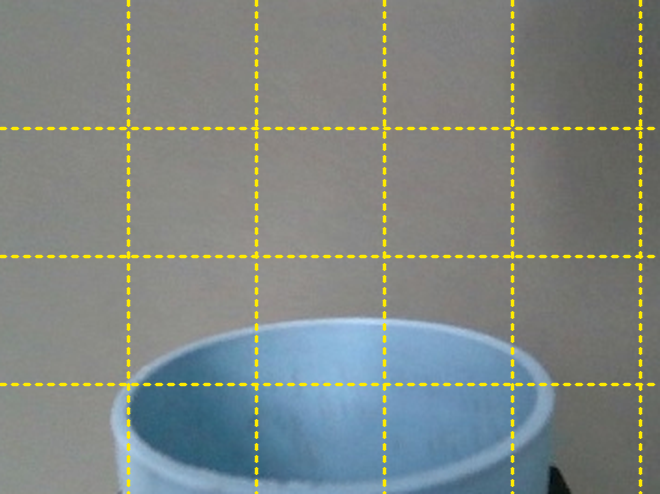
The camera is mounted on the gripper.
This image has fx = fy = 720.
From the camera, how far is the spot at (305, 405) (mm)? 161
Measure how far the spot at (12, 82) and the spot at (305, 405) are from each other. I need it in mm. 251
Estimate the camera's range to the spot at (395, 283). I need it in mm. 331
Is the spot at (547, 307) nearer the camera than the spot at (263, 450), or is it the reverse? spot at (263, 450)
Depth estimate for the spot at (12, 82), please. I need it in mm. 338
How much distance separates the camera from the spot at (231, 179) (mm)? 331
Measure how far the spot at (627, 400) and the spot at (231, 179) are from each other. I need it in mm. 209
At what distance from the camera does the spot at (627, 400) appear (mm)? 324
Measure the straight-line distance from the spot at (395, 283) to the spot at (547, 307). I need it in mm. 70
